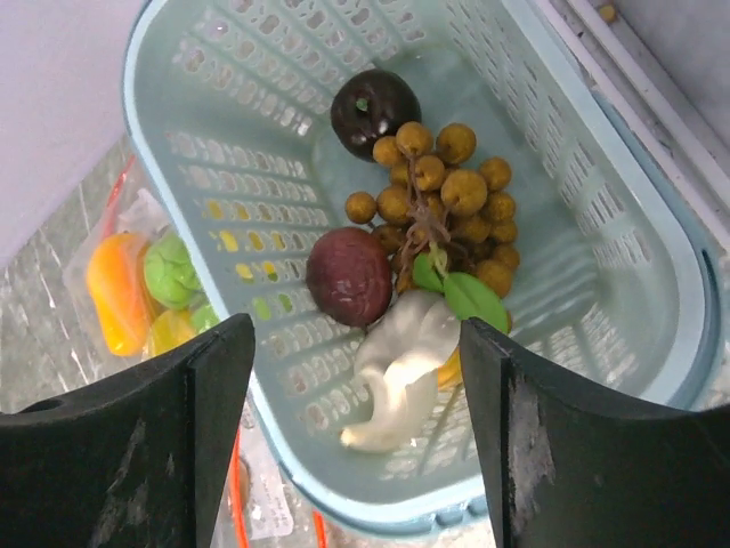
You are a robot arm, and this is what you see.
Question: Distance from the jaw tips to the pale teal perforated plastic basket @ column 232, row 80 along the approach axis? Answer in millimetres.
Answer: Counting only the direction the gripper points, the pale teal perforated plastic basket @ column 232, row 80 is ahead of the jaw tips by 198 mm.

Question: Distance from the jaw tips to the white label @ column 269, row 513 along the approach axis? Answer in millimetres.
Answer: Counting only the direction the gripper points, the white label @ column 269, row 513 is ahead of the jaw tips by 10 mm.

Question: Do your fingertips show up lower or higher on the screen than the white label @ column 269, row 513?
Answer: In the image, the fingertips appear higher than the white label @ column 269, row 513.

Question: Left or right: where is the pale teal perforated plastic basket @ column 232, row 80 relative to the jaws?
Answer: Aligning the TCP with the pale teal perforated plastic basket @ column 232, row 80 requires a shift to the left.

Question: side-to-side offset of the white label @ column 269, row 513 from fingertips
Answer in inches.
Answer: Taken left-right from the claw, the white label @ column 269, row 513 is located 3.8 in to the left.

